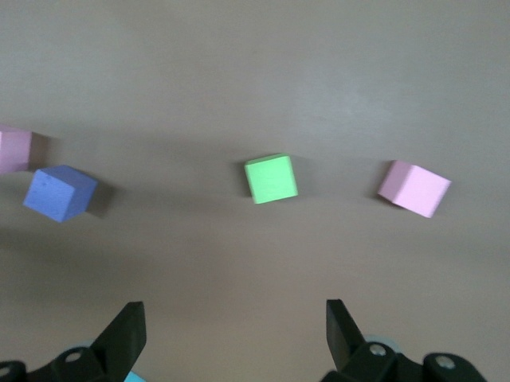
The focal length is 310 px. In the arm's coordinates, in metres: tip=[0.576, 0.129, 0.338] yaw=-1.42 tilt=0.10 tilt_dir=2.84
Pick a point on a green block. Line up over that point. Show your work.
Green block: at (269, 174)
Spot straight below the gripper: (256, 193)
Error right in the picture ≈ 0.019 m
Error up in the picture ≈ 0.027 m
Picture right, in the arm's axes = (cos(yaw), sin(yaw)) = (cos(-1.42), sin(-1.42)) = (0.150, -0.989)
Picture up, in the arm's axes = (-sin(yaw), cos(yaw)) = (0.989, 0.150)
Move = error right × picture right + error up × picture up = 0.019 × (0.150, -0.989) + 0.027 × (0.989, 0.150) = (0.030, -0.015) m
Target = tip + move = (0.576, 0.129) + (0.030, -0.015) = (0.606, 0.114) m
Length of the move = √(0.030² + (-0.015)²) = 0.034 m
Lined up before the move (within 0.02 m)? 0.034 ≥ 0.02, so no
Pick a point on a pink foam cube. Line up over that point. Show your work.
Pink foam cube: at (415, 189)
Spot straight below the gripper: (256, 193)
Error right in the picture ≈ 0.225 m
Error up in the picture ≈ 0.006 m
Picture right, in the arm's axes = (cos(yaw), sin(yaw)) = (cos(-1.42), sin(-1.42)) = (0.150, -0.989)
Picture up, in the arm's axes = (-sin(yaw), cos(yaw)) = (0.989, 0.150)
Move = error right × picture right + error up × picture up = 0.225 × (0.150, -0.989) + 0.006 × (0.989, 0.150) = (0.040, -0.222) m
Target = tip + move = (0.576, 0.129) + (0.040, -0.222) = (0.616, -0.093) m
Length of the move = √(0.040² + (-0.222)²) = 0.226 m
Lined up before the move (within 0.02 m)? 0.226 ≥ 0.02, so no
